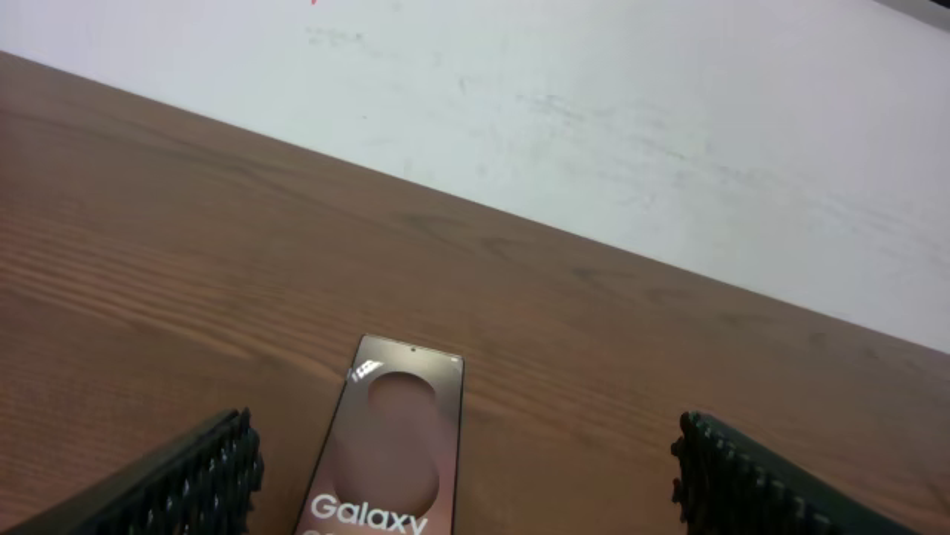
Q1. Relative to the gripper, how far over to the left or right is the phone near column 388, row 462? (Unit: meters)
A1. 0.051 meters left

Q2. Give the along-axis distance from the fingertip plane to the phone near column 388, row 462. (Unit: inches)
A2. 4.9 inches

